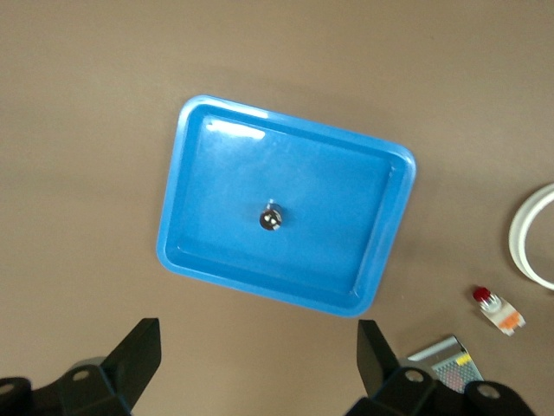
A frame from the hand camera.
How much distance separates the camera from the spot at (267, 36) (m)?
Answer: That's 0.460 m.
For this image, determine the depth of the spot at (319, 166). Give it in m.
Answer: It's about 0.493 m away.
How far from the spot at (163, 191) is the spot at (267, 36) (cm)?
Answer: Somewhere around 27.0 cm.
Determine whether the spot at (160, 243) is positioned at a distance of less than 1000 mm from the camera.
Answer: Yes.
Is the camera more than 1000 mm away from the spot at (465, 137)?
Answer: No.
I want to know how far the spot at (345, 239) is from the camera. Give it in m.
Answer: 0.514 m.
